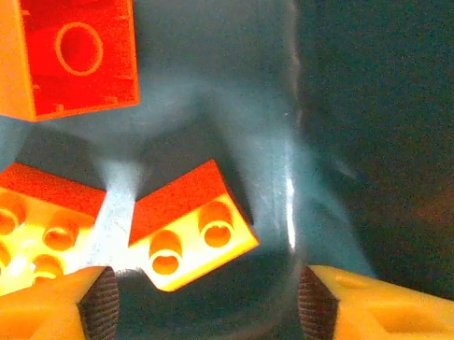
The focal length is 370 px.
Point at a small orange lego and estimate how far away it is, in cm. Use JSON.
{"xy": [191, 229], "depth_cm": 10.1}
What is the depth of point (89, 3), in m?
0.10
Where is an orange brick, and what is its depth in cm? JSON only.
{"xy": [36, 217], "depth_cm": 10.4}
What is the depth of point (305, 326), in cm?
9.0
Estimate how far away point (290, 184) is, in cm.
12.5
